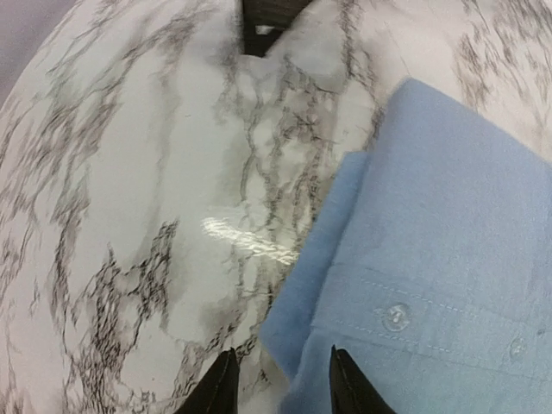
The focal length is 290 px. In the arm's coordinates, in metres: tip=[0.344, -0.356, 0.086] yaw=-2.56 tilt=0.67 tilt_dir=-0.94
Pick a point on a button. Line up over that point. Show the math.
Button: at (398, 315)
Where the gripper would land: (289, 336)
Gap right in the picture ≈ 0.049 m
Gap up in the picture ≈ 0.013 m
Picture right, in the arm's axes = (cos(yaw), sin(yaw)) = (cos(-2.56), sin(-2.56)) = (-0.836, -0.549)
Picture up, in the arm's axes = (-sin(yaw), cos(yaw)) = (0.549, -0.836)
Move = gap right · picture right + gap up · picture up = 0.049 · (-0.836, -0.549) + 0.013 · (0.549, -0.836) = (-0.034, -0.038) m
Target = tip + move = (0.344, -0.356) + (-0.034, -0.038) = (0.310, -0.394) m
Length of the move = √((-0.034)² + (-0.038)²) = 0.051 m
Lined up to begin with (within 0.02 m)? 0.051 ≥ 0.02, so no
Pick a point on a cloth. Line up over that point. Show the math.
Cloth: at (435, 297)
Where the gripper would land: (289, 336)
Gap right in the picture ≈ 0.070 m
Gap up in the picture ≈ 0.019 m
Picture right, in the arm's axes = (cos(yaw), sin(yaw)) = (cos(-2.56), sin(-2.56)) = (-0.836, -0.549)
Picture up, in the arm's axes = (-sin(yaw), cos(yaw)) = (0.549, -0.836)
Move = gap right · picture right + gap up · picture up = 0.070 · (-0.836, -0.549) + 0.019 · (0.549, -0.836) = (-0.048, -0.054) m
Target = tip + move = (0.344, -0.356) + (-0.048, -0.054) = (0.296, -0.410) m
Length of the move = √((-0.048)² + (-0.054)²) = 0.072 m
Lined up to begin with (within 0.02 m)? 0.072 ≥ 0.02, so no
